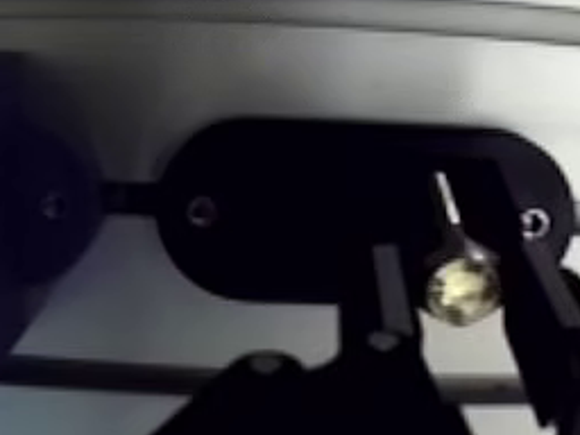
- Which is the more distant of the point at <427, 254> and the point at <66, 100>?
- The point at <66, 100>.
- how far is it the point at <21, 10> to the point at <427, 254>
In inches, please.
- 4.7 in.
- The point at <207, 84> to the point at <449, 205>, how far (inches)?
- 2.6 in.
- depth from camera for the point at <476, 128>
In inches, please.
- 8.4 in.
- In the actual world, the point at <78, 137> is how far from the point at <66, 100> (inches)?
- 0.4 in.
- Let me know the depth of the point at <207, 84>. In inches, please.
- 8.4 in.
